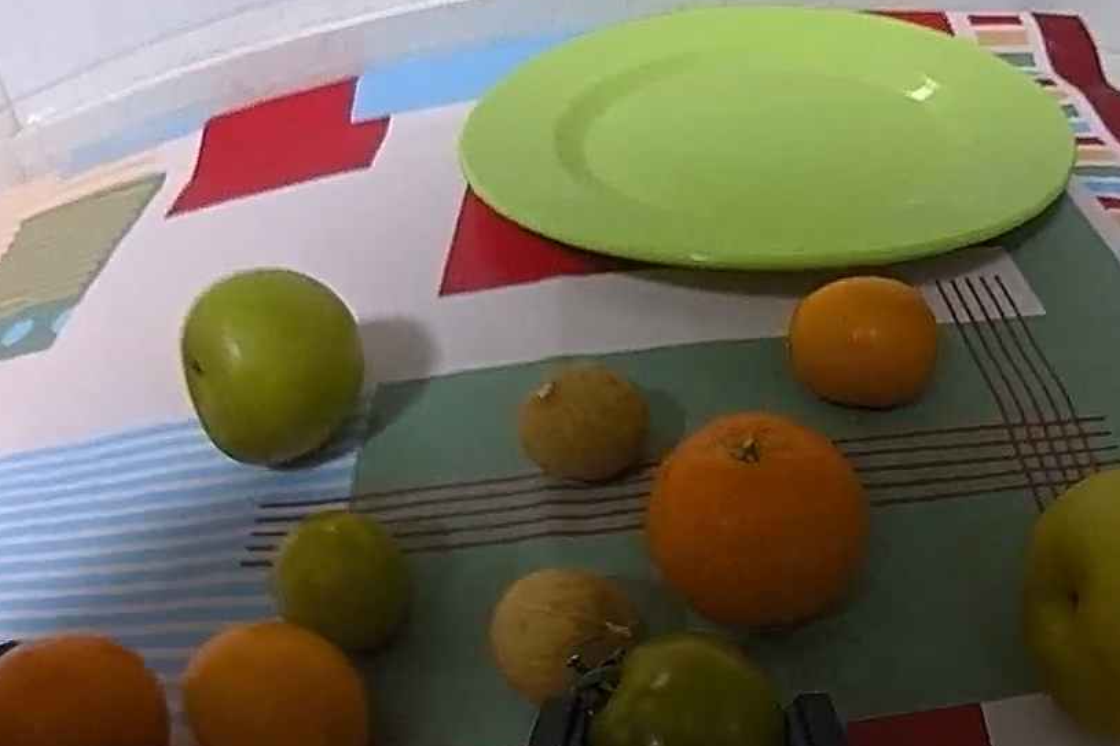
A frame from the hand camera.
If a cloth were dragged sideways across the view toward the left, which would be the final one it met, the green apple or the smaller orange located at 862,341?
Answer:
the green apple
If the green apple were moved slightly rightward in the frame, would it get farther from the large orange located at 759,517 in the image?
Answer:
no
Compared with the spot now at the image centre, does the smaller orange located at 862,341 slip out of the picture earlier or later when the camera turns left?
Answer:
earlier
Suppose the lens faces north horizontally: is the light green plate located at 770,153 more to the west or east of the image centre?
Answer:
east
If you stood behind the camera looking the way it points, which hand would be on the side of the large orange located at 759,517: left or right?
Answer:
right
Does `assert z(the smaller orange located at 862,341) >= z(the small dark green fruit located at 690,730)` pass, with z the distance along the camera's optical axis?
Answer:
yes
